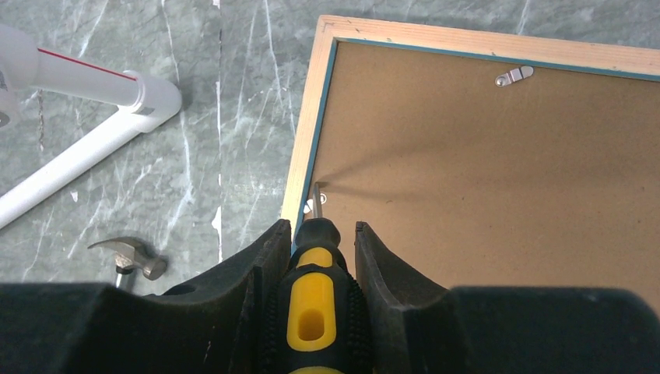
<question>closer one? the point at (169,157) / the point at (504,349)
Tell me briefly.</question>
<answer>Should be the point at (504,349).</answer>
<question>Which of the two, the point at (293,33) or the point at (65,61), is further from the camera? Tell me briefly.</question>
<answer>The point at (293,33), by depth.</answer>
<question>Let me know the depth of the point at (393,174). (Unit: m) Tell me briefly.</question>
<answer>0.251 m or so.</answer>
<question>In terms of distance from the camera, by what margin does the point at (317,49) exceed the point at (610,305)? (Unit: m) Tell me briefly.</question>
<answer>About 0.217 m.</answer>
